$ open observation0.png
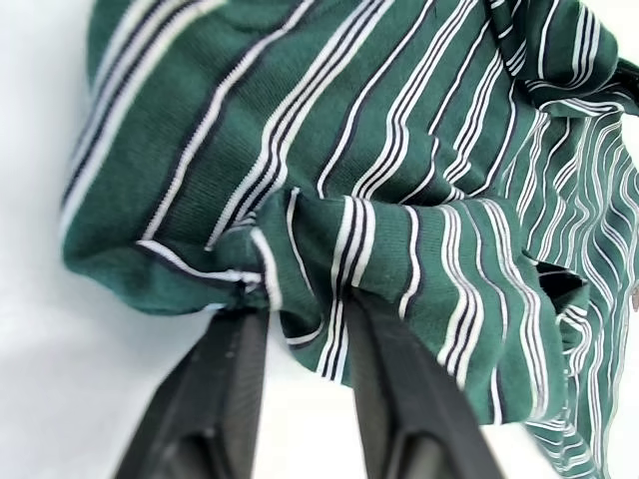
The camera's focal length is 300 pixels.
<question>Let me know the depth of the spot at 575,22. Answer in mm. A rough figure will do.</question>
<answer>163</answer>
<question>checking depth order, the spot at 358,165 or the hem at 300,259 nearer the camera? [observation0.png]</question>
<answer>hem at 300,259</answer>
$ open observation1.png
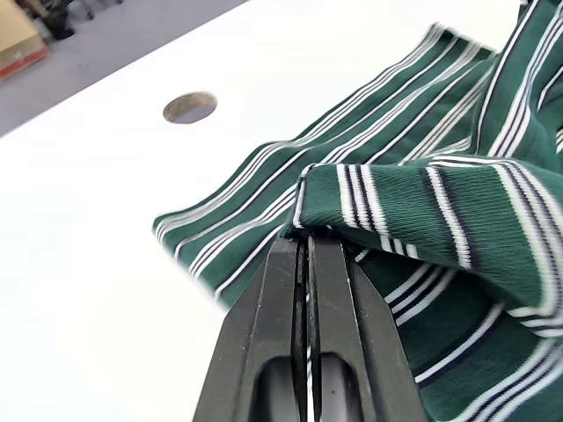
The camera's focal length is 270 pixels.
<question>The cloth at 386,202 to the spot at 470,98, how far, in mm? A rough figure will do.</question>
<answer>205</answer>
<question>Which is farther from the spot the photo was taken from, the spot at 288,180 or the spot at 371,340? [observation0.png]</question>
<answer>spot at 288,180</answer>
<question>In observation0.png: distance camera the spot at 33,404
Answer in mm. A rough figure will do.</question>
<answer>86</answer>
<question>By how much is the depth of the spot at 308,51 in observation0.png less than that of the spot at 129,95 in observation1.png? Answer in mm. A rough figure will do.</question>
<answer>205</answer>
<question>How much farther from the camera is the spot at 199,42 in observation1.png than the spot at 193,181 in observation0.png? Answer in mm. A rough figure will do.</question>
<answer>271</answer>
